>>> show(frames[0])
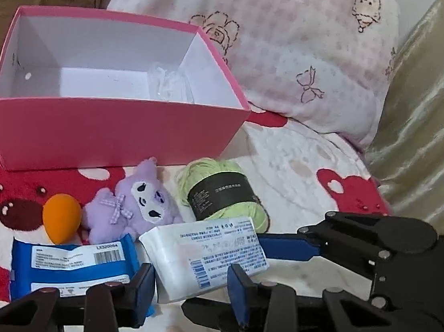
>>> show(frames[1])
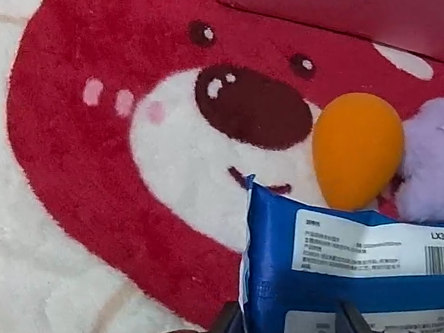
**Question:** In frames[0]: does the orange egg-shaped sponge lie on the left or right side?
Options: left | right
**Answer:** left

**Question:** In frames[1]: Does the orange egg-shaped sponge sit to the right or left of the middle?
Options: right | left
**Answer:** right

